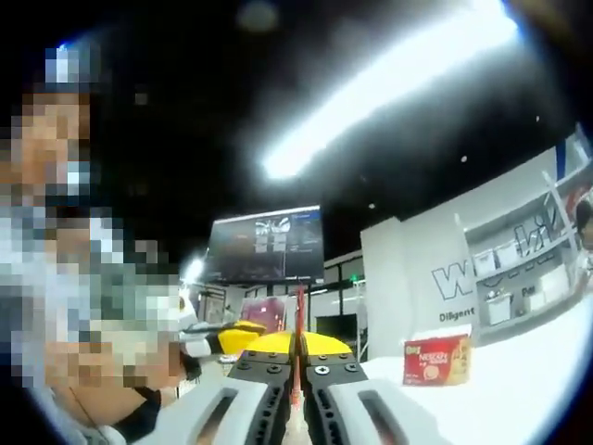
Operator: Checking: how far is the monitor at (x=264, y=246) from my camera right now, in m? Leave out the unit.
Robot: 0.886
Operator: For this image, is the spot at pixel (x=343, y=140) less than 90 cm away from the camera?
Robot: No
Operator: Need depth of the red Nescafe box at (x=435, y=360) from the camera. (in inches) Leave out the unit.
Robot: 16.2
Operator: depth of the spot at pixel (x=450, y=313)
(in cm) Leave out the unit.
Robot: 190.7
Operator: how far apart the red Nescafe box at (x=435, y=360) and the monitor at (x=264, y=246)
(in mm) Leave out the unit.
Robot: 827
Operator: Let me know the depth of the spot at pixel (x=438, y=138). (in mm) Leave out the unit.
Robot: 1615
